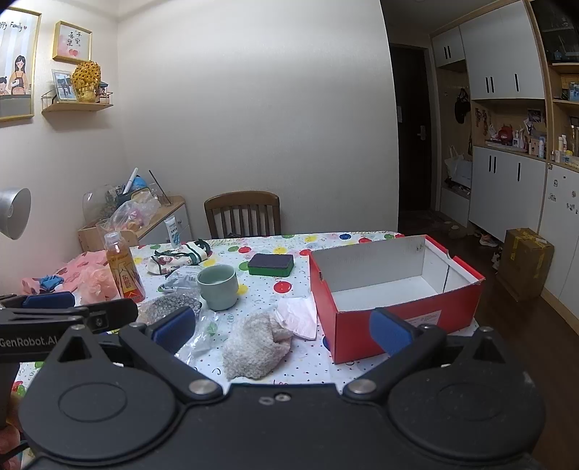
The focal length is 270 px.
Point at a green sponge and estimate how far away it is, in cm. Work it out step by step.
Pixel: (271, 264)
Opposite edges: (247, 264), (294, 265)
Span in the image = √((294 - 247)² + (265 - 264)²) = 47 px
Real span ≈ 11.5 cm
Distance = focal length × real span / span in the image = 270 × 11.5 / 47 = 66.1 cm
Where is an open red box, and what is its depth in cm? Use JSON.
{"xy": [394, 285], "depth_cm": 54.9}
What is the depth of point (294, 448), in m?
0.042
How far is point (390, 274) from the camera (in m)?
0.557
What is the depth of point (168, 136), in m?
1.331
